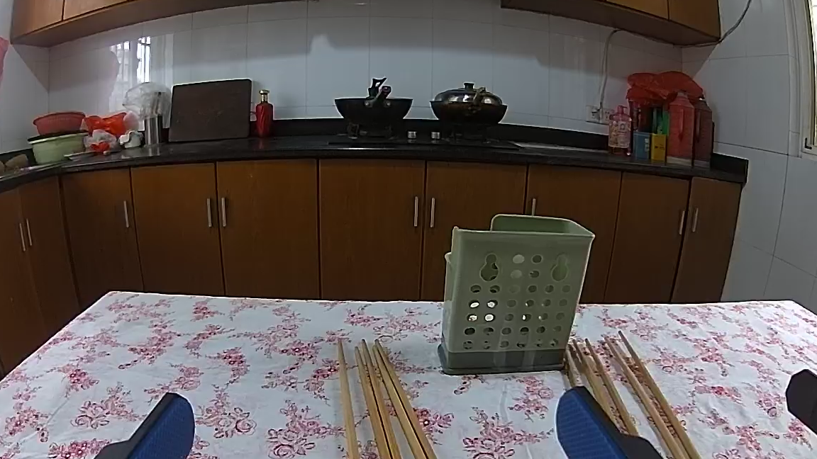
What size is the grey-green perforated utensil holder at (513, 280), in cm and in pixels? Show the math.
Real span ≈ 14.8 cm
Opposite edges: (510, 371), (521, 215)
Span in pixels = √((521 − 510)² + (371 − 215)²) = 156 px
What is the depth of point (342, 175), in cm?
145.1
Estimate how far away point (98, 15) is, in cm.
145.1
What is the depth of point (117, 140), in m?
1.79
